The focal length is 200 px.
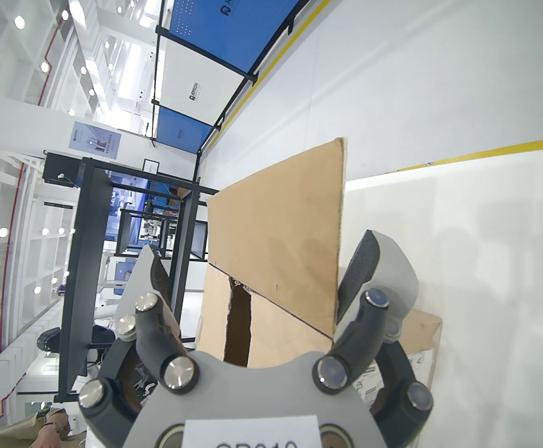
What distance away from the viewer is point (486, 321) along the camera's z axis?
0.551 ft

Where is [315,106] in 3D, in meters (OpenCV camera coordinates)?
(0.338, -0.815, 1.417)

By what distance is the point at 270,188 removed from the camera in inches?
6.59

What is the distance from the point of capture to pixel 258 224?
188 millimetres

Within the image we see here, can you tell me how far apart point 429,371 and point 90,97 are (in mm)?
6063

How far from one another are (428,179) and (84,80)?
610.3cm

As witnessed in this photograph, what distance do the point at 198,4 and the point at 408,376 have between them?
255.4cm

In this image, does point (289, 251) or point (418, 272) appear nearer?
point (289, 251)

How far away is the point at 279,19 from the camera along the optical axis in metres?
1.74

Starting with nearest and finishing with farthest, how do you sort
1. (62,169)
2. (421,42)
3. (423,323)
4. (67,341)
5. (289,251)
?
(289,251)
(423,323)
(67,341)
(421,42)
(62,169)

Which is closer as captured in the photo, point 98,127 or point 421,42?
point 421,42

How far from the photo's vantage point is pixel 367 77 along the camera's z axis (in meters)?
1.07

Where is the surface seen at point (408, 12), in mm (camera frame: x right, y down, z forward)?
(704, -1044, 897)

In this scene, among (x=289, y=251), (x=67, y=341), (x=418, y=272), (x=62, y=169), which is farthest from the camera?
(x=62, y=169)

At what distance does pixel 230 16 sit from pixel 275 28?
421mm

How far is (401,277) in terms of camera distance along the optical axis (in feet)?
0.25

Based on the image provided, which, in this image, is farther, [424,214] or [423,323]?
[424,214]

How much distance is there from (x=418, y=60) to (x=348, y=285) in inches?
48.90

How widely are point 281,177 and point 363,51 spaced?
1.46 meters

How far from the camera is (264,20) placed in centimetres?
174.4

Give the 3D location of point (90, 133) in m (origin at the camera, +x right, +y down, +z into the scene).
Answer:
(-2.819, -1.417, 3.103)

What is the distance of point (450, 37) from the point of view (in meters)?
0.73

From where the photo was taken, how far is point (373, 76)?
1.04 meters
